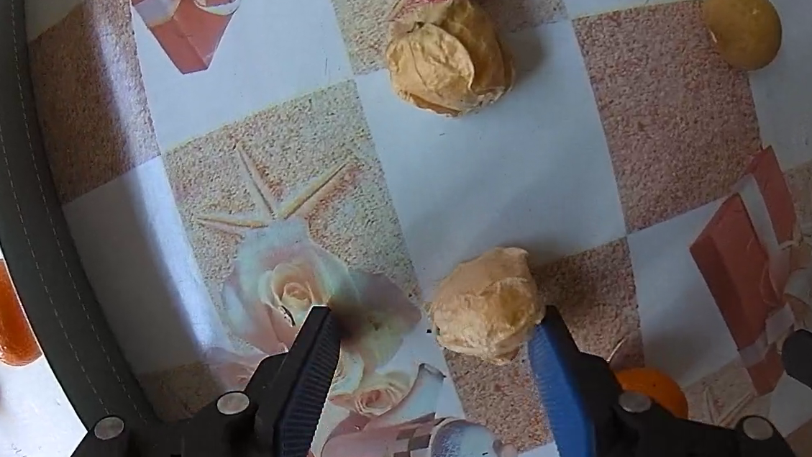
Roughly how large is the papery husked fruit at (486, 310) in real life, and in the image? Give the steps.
True size ≈ 2.8 cm
Edge pixels: (470, 260), (504, 363)
Size in pixels = √((504 - 470)² + (363 - 260)²) = 108 px
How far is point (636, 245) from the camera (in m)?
0.121
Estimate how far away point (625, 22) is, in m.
0.111
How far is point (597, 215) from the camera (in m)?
0.119
